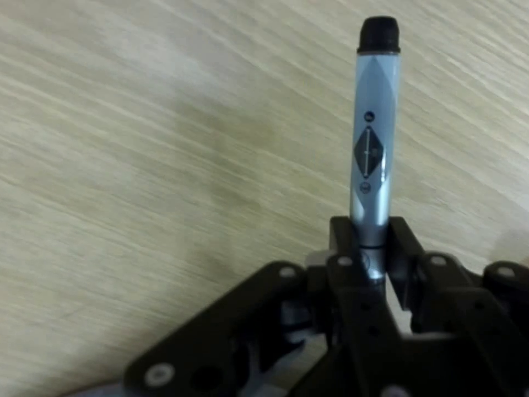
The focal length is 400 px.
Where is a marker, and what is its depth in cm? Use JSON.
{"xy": [379, 50], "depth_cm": 14.1}
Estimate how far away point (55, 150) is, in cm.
19.7
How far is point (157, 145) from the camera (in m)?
0.203
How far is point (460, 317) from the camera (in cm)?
9.4
